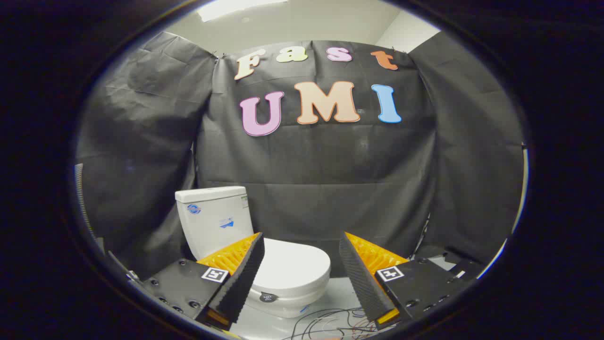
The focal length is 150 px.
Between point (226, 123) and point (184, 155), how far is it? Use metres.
0.358
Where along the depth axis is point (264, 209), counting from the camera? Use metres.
0.819
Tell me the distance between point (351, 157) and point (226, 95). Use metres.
0.923
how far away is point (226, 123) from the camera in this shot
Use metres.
0.833
